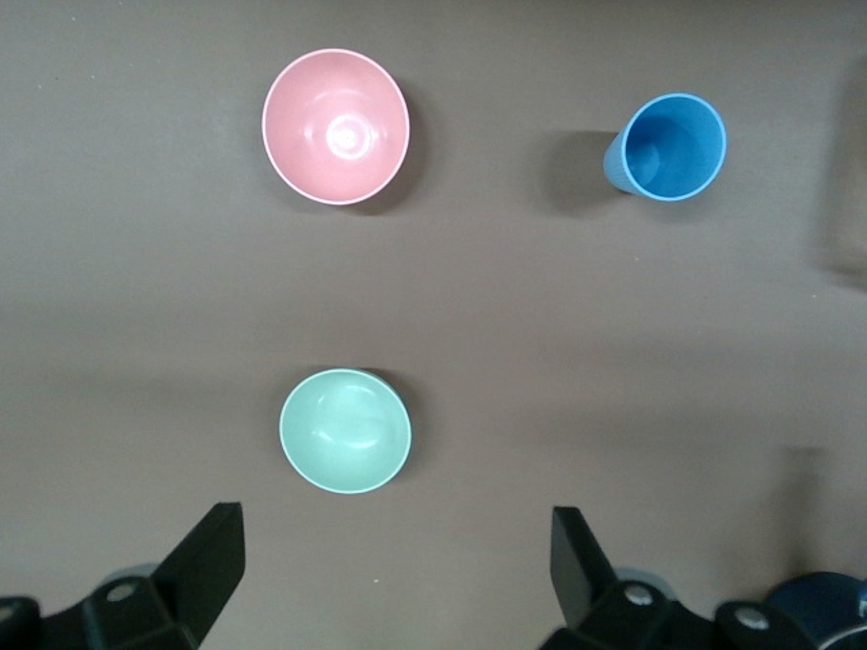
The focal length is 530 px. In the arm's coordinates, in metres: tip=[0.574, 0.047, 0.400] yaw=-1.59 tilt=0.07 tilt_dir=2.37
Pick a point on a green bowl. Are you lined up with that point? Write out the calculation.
Green bowl: pixel (344, 420)
Where the gripper would land: (441, 319)
Gap right in the picture ≈ -0.107 m
Gap up in the picture ≈ -0.111 m
Picture right, in the arm's axes = (cos(yaw), sin(yaw)) = (cos(-1.59), sin(-1.59)) = (-0.019, -1.000)
Picture up, in the arm's axes = (-sin(yaw), cos(yaw)) = (1.000, -0.019)
Move = gap right × picture right + gap up × picture up = -0.107 × (-0.019, -1.000) + (-0.111) × (1.000, -0.019) = (-0.109, 0.109) m
Target = tip + move = (0.574, 0.047) + (-0.109, 0.109) = (0.465, 0.156) m
Length of the move = √((-0.109)² + 0.109²) = 0.154 m
Lined up (within 0.02 m)? 0.154 ≥ 0.02, so no
